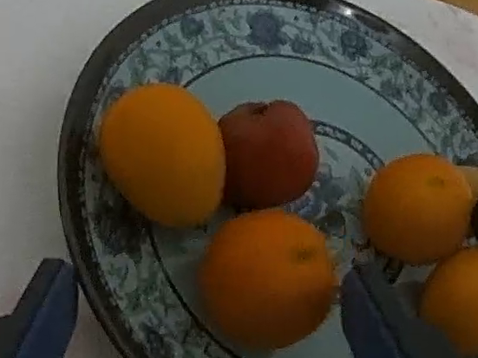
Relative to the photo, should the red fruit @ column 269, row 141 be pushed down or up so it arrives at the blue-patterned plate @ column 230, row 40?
up
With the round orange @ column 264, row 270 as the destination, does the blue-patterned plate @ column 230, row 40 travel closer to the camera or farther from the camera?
closer
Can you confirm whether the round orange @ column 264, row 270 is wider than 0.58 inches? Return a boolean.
true
